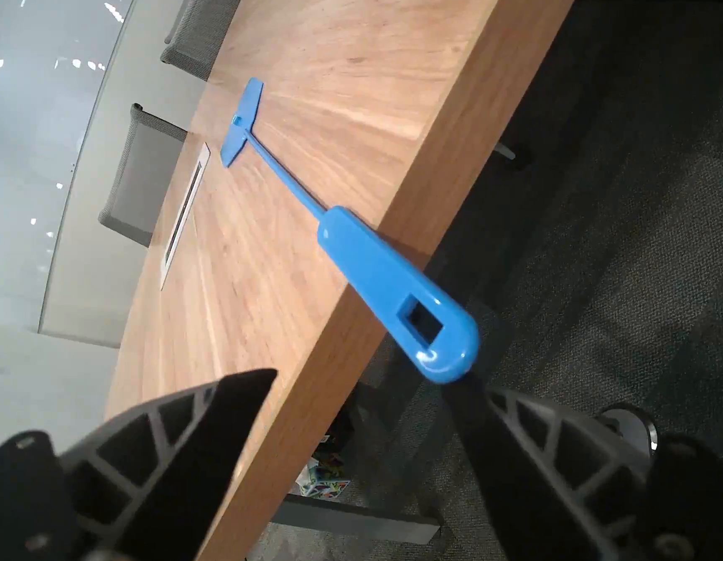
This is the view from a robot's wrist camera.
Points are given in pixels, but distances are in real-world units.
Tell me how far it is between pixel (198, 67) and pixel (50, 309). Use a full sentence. A string stretched from pixel (198, 67) to pixel (50, 309) would measure 255.9 centimetres.
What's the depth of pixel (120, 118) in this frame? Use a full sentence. In camera coordinates, pixel (120, 118) has a depth of 242.6 centimetres.
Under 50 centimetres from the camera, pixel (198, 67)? No
